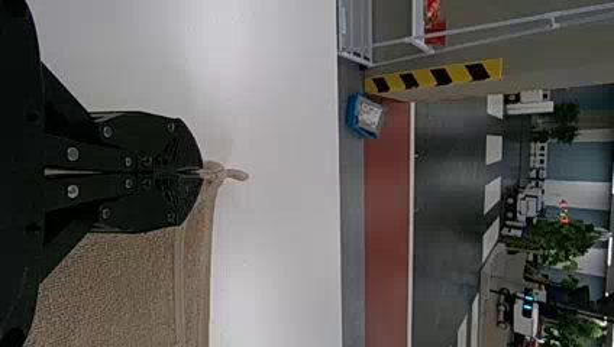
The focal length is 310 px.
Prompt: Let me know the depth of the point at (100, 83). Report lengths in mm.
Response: 211 mm

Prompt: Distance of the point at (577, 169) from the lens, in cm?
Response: 1125.7 cm

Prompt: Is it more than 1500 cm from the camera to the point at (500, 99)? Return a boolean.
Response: False

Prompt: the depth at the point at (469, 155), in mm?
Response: 4680 mm

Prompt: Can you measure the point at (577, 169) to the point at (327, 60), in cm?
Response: 1459.6 cm

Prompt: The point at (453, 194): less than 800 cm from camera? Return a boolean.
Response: True

